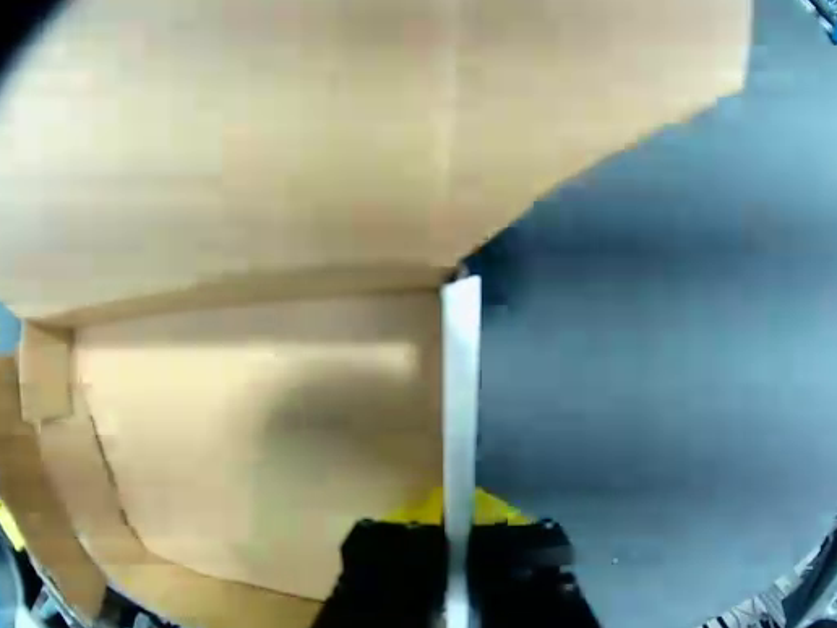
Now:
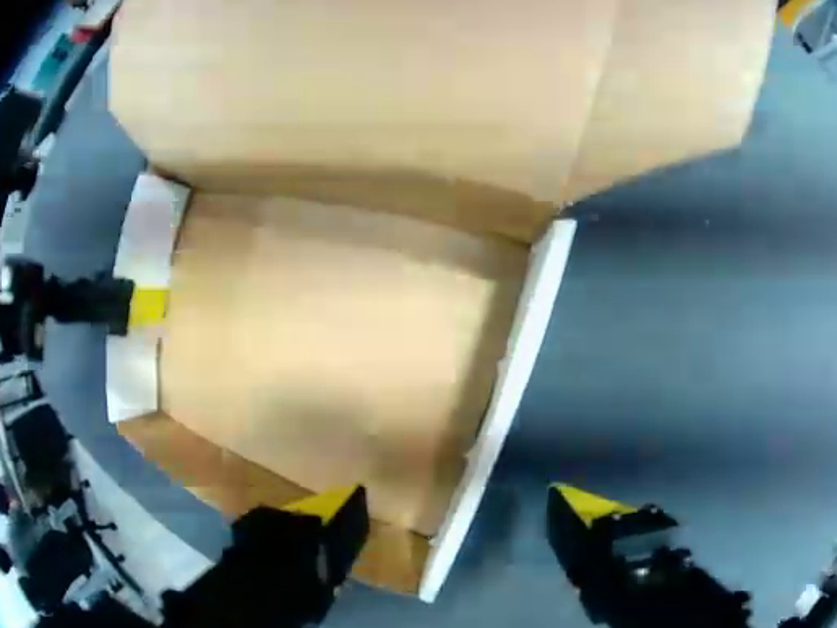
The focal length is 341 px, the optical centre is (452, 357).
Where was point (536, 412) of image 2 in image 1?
[509, 466]
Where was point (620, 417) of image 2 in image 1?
[616, 431]
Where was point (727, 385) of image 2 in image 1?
[737, 337]
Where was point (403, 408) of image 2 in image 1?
[356, 509]
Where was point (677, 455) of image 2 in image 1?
[695, 438]
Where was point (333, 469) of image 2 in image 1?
[322, 576]
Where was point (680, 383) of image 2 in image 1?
[681, 361]
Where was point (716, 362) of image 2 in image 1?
[719, 317]
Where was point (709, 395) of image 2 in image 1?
[719, 358]
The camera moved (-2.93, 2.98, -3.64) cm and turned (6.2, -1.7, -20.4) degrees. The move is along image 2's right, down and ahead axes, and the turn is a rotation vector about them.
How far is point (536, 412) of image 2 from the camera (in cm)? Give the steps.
Match in image 1: (509, 466)
Lens distortion: small
With the camera's turn undone = (509, 466) rotated by (-6.2, 1.7, 20.4) degrees = (472, 524)
Shift in y = 524 - 412 = 112 px
Pixels from centre = 524 - 357 = 167 px
Depth = (focal length × move down - pixels from centre × move ahead) / shift = (341 × 2.98 - 167 × (-3.64)) / 112 = (1016.18 - (-607.88)) / 112 = 1624.06 / 112 = 14.5 cm
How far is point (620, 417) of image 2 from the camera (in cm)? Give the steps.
Match in image 1: (616, 431)
Lens distortion: too large to triangulate
Depth by eye ≈ 14.0 cm
